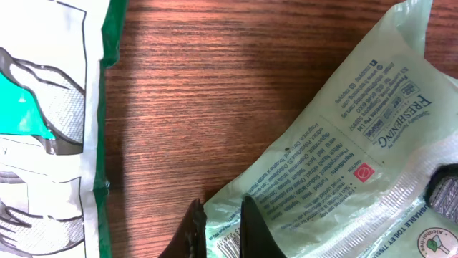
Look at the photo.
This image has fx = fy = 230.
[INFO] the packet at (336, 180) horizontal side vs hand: right
